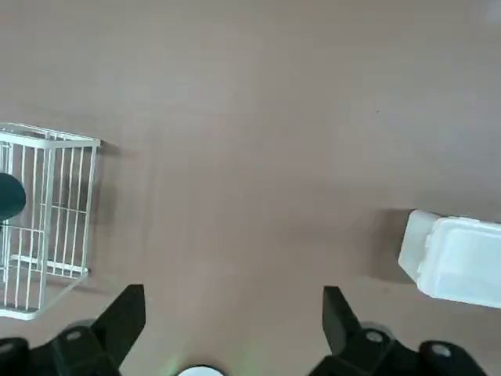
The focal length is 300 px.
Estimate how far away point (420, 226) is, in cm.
59.0
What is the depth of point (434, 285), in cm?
54.9
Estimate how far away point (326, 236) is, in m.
0.67
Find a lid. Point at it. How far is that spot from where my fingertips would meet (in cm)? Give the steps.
Where the fingertips would meet: at (235, 291), depth ~ 15.6 cm
Lid: at (459, 268), depth ~ 53.3 cm
Ahead = object depth - fingertip depth = 53.3 - 15.6 = 37.7 cm
Right of the fingertips ~ 37.7 cm
Down from the fingertips ~ 8.4 cm
Distance = sqrt(ahead**2 + right**2 + down**2) = sqrt(37.7**2 + 37.7**2 + 8.4**2) = 54.0 cm
